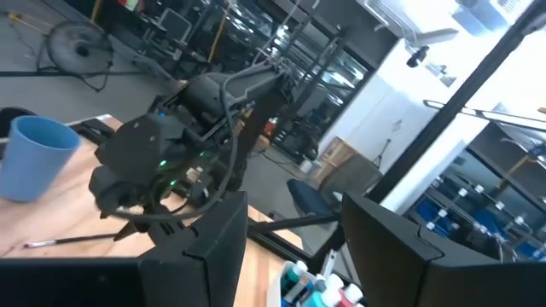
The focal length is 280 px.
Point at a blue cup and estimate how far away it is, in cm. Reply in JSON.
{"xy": [27, 153], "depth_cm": 39.6}
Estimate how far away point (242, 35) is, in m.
4.326
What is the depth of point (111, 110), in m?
2.752
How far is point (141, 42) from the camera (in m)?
4.200
